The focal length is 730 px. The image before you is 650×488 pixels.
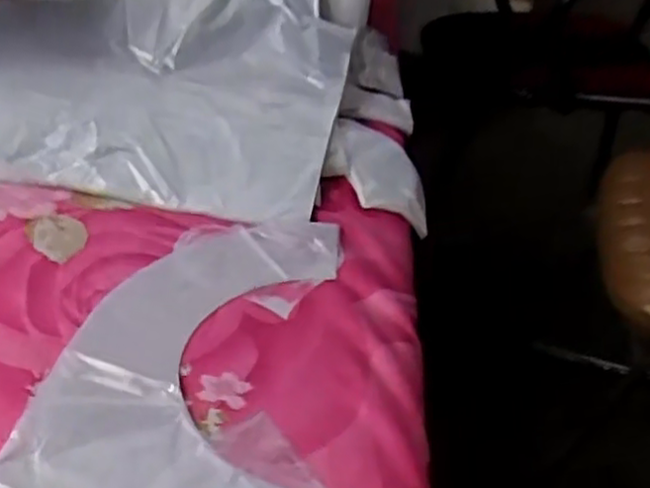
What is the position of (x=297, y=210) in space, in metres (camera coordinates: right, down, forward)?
(-0.025, -0.026, 0.605)

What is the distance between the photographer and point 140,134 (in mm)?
640

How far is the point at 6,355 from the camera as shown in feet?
1.439

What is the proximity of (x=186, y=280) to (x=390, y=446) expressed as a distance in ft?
0.625

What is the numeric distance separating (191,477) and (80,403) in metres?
0.083

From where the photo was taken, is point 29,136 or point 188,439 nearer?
point 188,439

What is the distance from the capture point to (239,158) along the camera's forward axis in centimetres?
64.4

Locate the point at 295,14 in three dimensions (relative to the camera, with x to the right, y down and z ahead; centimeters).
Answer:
(-3.6, -23.4, 78.9)

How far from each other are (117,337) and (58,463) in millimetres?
104

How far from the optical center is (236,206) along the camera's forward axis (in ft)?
1.955

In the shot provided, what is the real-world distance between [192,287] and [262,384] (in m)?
0.103

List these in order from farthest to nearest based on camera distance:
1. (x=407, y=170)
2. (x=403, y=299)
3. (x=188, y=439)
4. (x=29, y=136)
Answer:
(x=407, y=170), (x=29, y=136), (x=403, y=299), (x=188, y=439)

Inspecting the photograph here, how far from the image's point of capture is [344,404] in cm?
44.5

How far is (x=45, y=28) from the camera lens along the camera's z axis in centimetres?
69.9

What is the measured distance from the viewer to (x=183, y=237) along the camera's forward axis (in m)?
0.567

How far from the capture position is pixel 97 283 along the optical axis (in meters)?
0.509

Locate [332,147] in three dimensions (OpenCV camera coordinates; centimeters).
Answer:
(0.3, -8.5, 68.6)

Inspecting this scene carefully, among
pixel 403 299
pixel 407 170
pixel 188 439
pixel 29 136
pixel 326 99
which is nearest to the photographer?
pixel 188 439

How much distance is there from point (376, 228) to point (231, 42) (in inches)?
11.59

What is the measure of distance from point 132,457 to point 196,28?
0.494 meters

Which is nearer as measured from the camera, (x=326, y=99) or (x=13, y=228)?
(x=13, y=228)

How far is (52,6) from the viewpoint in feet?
2.375

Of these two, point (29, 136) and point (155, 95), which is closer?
point (29, 136)
